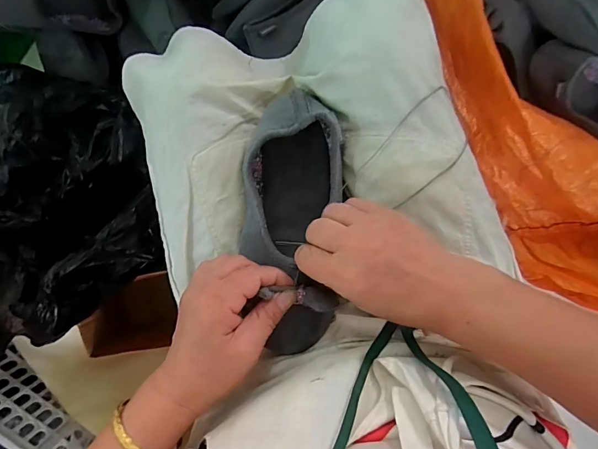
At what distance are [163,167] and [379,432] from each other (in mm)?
295

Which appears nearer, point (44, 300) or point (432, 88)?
point (432, 88)

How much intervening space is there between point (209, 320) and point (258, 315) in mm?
42

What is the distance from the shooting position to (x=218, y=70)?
0.38m

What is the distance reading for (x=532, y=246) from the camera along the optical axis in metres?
0.72

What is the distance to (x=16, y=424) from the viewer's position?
2.229ft

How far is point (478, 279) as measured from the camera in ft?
0.89

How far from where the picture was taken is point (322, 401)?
0.818ft

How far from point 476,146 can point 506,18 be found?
0.20m

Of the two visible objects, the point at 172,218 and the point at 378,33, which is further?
the point at 172,218

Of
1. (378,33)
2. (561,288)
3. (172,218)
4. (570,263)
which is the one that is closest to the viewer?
(378,33)

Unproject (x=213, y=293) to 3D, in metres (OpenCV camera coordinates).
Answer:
(-0.063, 0.051, 0.280)

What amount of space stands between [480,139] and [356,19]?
0.33 meters

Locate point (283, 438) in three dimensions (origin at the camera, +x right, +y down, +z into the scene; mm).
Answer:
(-9, 128, 228)

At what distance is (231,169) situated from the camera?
1.191ft

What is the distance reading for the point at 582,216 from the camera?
0.62 metres

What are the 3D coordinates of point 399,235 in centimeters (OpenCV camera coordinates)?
(7.2, 0.8, 27.7)

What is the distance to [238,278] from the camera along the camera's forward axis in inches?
11.58

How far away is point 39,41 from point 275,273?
64.0cm

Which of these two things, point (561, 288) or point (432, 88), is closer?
point (432, 88)

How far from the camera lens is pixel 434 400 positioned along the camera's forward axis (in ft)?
0.73

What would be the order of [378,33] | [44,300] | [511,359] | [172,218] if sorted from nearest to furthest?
1. [511,359]
2. [378,33]
3. [172,218]
4. [44,300]

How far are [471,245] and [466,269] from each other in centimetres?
8.2
